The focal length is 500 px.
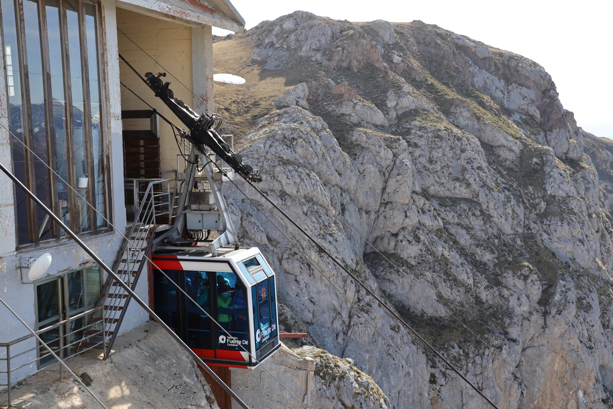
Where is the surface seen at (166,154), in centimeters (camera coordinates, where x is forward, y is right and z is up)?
(1504, -425, 151)

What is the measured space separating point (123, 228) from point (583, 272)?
45.0m

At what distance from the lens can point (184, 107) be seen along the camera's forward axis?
13.1 meters

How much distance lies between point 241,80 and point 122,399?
135ft

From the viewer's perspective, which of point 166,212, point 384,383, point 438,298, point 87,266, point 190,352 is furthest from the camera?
point 438,298

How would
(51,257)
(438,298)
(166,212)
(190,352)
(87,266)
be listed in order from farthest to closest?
(438,298) → (166,212) → (87,266) → (51,257) → (190,352)

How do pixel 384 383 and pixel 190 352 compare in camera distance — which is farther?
pixel 384 383

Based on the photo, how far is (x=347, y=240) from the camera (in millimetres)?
34531

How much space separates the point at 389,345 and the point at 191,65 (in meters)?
23.8

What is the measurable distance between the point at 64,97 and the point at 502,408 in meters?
37.2

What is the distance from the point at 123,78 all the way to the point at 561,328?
37807 mm

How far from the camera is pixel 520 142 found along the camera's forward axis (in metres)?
53.4

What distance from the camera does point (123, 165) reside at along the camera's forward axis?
12867 mm

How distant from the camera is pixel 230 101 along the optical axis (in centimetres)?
4128

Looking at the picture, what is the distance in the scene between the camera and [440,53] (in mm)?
63750

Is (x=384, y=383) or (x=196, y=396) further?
(x=384, y=383)

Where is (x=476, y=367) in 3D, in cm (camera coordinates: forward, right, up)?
(3603, 1232, -1181)

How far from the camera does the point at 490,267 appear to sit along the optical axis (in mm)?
41406

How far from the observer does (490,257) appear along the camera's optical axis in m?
41.7

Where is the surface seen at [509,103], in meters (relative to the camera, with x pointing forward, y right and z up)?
(62.47, 25.56, 12.75)

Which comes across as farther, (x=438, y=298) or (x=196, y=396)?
(x=438, y=298)

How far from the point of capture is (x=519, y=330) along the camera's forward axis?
38.8 meters

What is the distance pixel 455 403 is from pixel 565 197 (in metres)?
25.3
